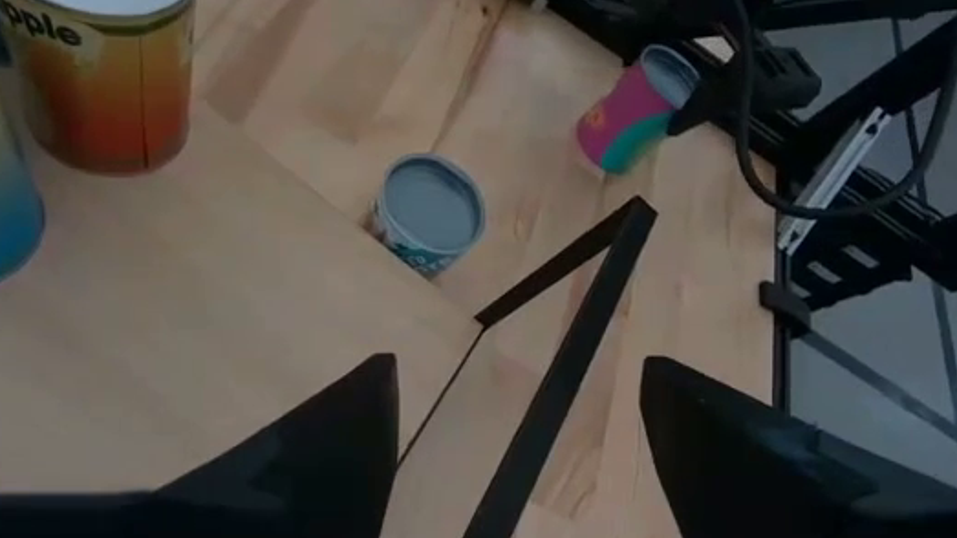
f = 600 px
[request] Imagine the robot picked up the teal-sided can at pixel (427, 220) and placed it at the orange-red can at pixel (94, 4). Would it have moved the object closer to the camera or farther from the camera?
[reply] Closer.
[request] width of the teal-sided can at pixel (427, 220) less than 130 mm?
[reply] Yes.
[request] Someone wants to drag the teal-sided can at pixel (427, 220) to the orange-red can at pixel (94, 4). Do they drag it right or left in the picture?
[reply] Left.
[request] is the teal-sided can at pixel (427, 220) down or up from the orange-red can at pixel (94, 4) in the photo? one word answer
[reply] Down.
